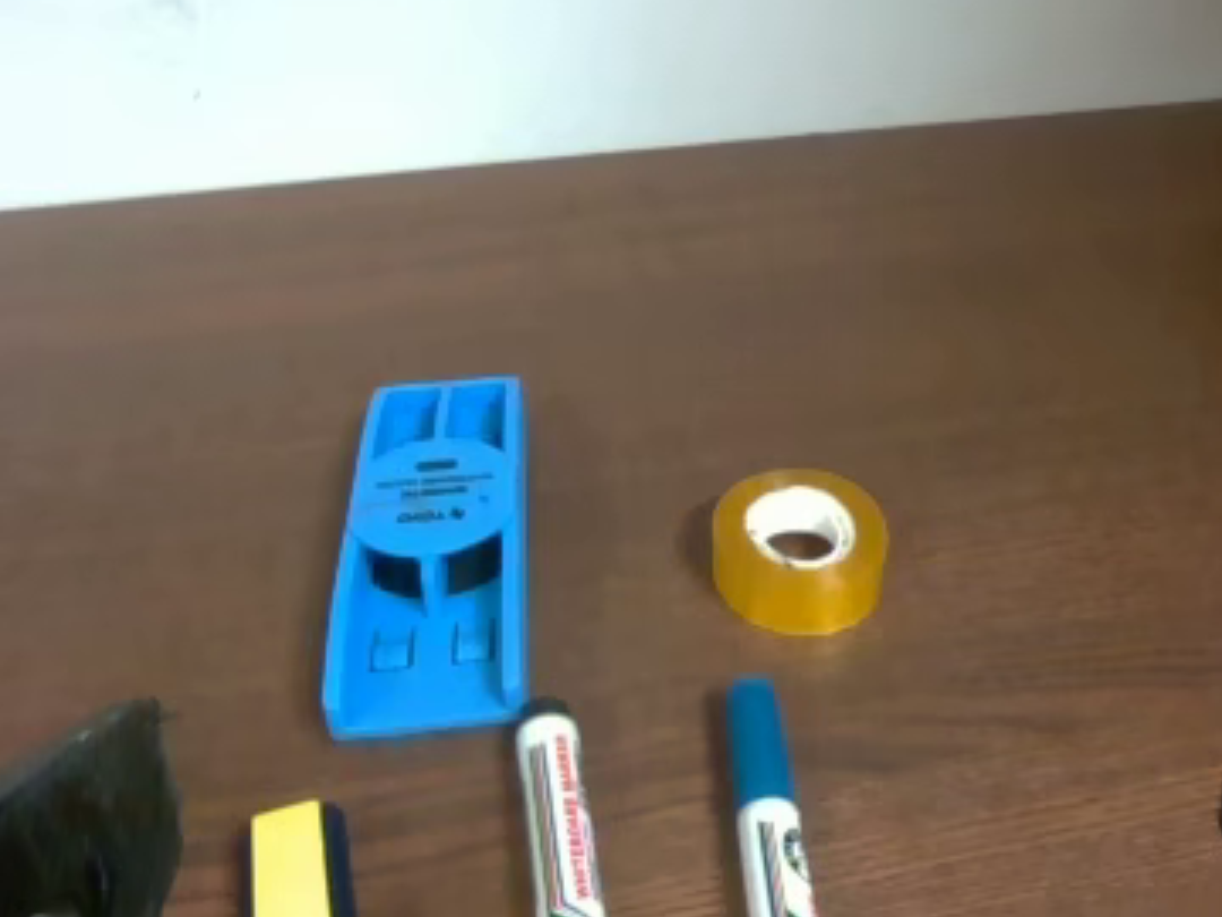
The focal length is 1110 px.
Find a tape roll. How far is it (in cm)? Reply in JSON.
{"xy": [799, 524], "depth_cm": 35.8}
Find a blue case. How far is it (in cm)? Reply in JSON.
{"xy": [429, 575], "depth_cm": 31.7}
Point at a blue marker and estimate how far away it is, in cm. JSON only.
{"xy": [768, 820], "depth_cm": 26.1}
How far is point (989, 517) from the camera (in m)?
0.374
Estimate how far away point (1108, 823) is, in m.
0.277
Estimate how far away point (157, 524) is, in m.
0.369
